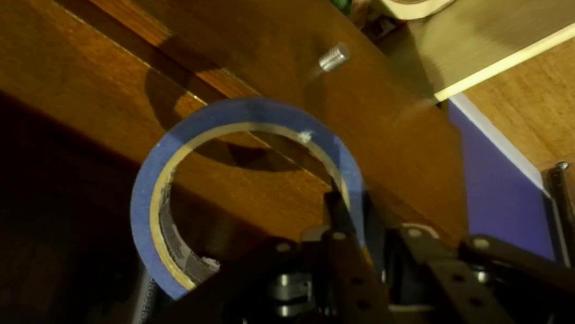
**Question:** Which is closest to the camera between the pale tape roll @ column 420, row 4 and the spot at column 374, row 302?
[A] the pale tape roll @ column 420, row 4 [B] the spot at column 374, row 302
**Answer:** B

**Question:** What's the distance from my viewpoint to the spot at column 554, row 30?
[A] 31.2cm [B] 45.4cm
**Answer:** A

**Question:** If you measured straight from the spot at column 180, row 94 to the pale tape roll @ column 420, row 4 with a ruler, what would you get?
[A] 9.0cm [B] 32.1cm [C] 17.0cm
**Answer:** B

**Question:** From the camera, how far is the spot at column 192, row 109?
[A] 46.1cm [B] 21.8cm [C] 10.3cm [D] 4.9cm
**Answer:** B

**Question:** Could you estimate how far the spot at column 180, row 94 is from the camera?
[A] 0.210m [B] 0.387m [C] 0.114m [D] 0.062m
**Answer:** A

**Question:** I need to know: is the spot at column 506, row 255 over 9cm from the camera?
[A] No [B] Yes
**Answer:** B

